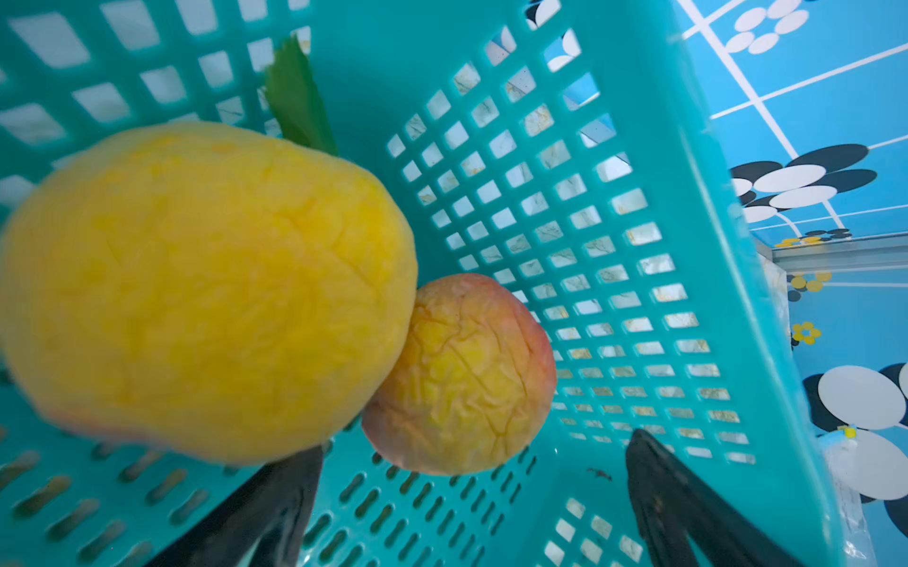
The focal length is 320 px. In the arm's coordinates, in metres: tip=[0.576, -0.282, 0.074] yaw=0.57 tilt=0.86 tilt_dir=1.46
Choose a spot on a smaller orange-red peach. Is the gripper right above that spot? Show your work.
Smaller orange-red peach: pixel (462, 379)
Going straight down, the gripper lands at: (468, 446)
Offset right in the picture ≈ -0.008 m
Offset up in the picture ≈ 0.019 m
Picture right, in the arm's axes = (cos(yaw), sin(yaw)) = (cos(0.57), sin(0.57)) = (0.842, 0.540)
Picture up, in the arm's axes = (-sin(yaw), cos(yaw)) = (-0.540, 0.842)
Move = offset right × picture right + offset up × picture up = -0.008 × (0.842, 0.540) + 0.019 × (-0.540, 0.842) = (-0.017, 0.012) m
New position = tip + move = (0.576, -0.282) + (-0.017, 0.012) = (0.559, -0.270) m
Distance to move = √((-0.017)² + 0.012²) = 0.021 m
Lined up (within 0.02 m)? 0.021 ≥ 0.02, so no
